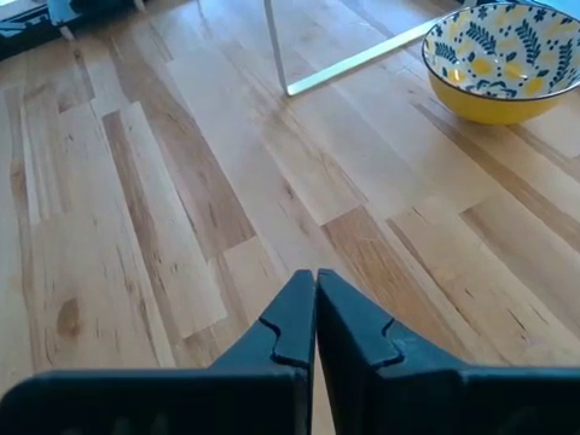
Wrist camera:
straight-line distance pixel (39,359) to the rack leg at pixel (276,50): 31.0 cm
range to the rack leg at pixel (276,50): 34.9 cm
true distance pixel (126,45) to pixel (169,266): 34.8 cm
